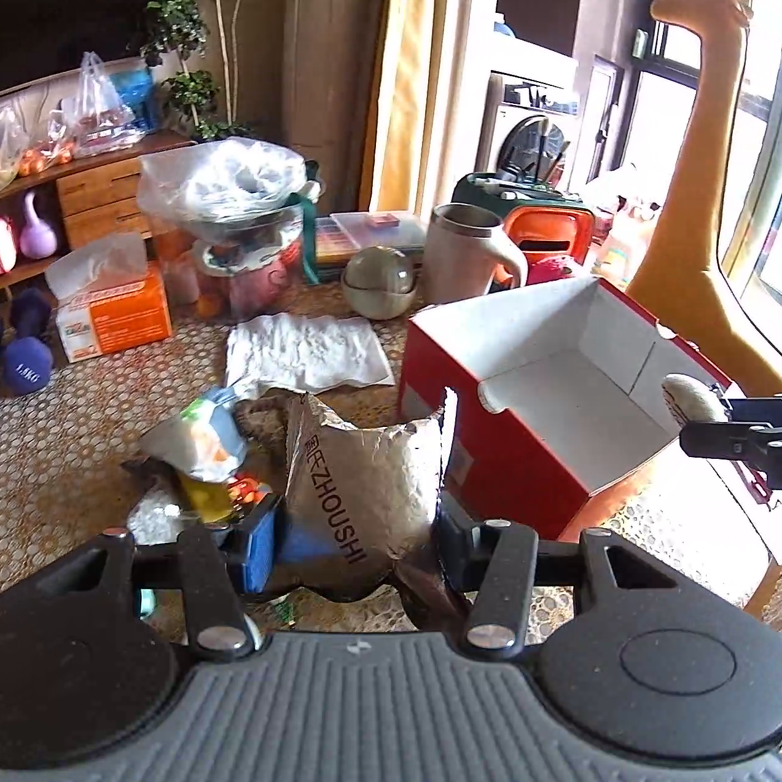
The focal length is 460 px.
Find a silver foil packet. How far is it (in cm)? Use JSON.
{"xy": [363, 492], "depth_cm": 13.0}
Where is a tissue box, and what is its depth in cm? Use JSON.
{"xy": [121, 317], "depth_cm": 45.7}
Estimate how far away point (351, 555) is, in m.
0.124
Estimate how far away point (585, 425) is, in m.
0.444
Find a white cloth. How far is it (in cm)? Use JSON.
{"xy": [295, 353], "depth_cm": 50.0}
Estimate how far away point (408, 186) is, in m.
1.610
